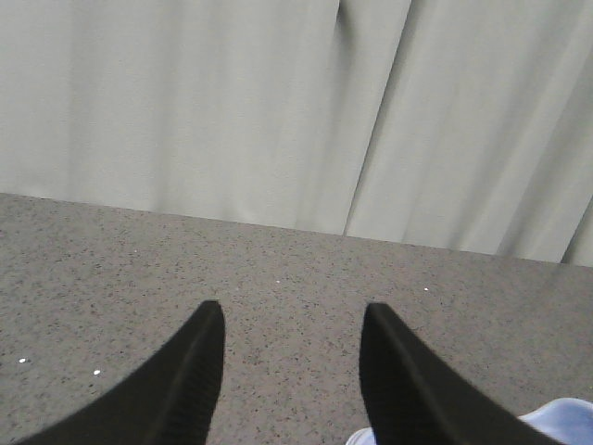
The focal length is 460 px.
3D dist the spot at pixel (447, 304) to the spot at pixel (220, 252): 28.1 centimeters
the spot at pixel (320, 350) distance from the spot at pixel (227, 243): 18.1 centimeters
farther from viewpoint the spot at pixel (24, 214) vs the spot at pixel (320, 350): The spot at pixel (24, 214)
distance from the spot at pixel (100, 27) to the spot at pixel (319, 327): 36.5 centimeters
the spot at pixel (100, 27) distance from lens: 45.0 centimeters
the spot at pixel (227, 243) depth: 54.6 centimeters
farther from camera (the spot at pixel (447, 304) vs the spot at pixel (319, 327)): The spot at pixel (447, 304)
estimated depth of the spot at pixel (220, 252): 52.6 centimeters
